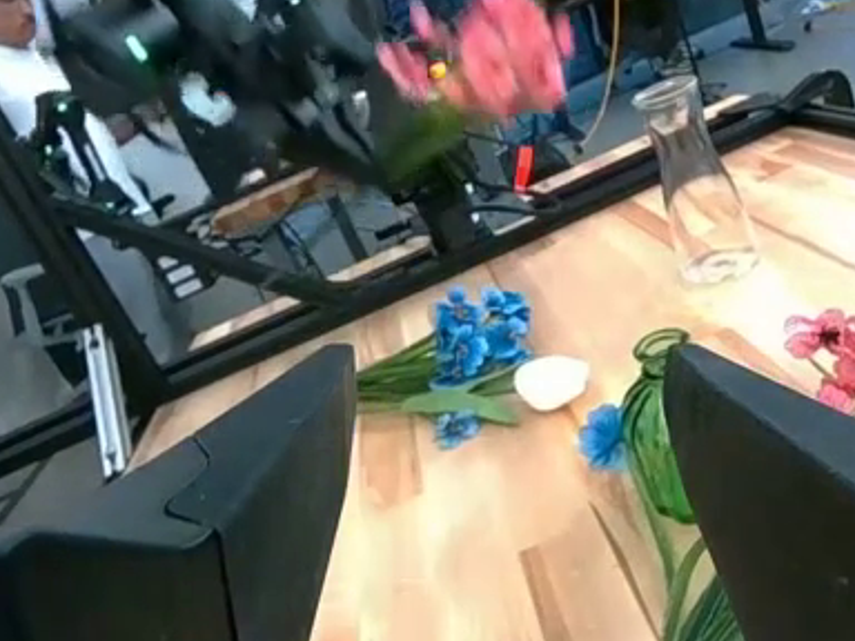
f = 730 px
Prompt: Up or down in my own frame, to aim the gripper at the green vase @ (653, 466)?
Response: down

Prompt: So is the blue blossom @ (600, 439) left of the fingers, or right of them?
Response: right

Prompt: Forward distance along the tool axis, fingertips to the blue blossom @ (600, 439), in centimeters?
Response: 20.7

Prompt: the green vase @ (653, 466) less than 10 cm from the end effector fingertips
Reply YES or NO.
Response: NO

